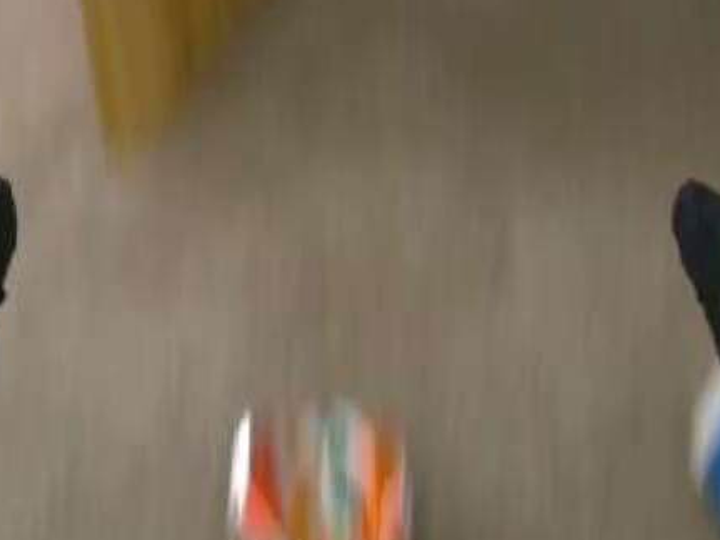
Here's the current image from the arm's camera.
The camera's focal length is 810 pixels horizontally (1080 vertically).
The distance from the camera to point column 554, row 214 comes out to 658 mm.
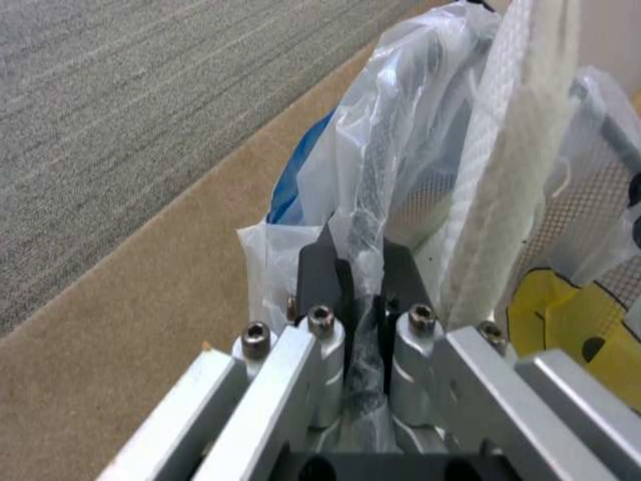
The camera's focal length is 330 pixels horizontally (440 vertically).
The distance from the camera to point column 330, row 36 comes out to 806 mm.
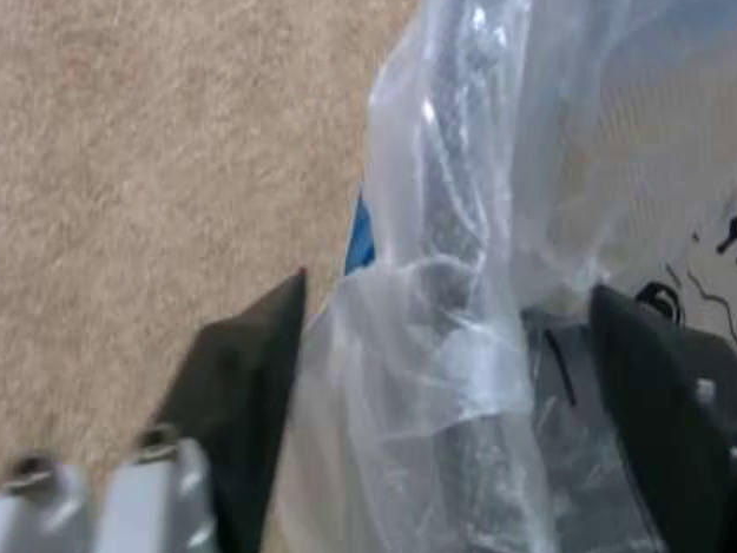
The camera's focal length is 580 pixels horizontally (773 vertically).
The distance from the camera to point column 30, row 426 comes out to 320 mm.
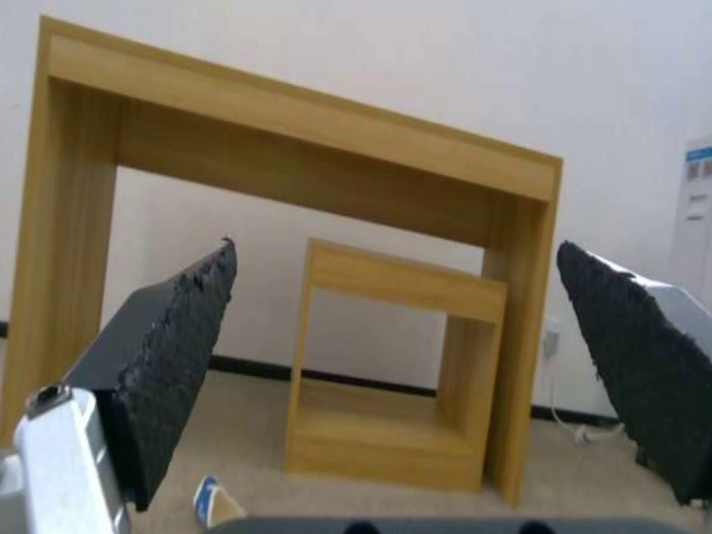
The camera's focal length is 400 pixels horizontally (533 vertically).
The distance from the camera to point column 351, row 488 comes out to 1052 mm.
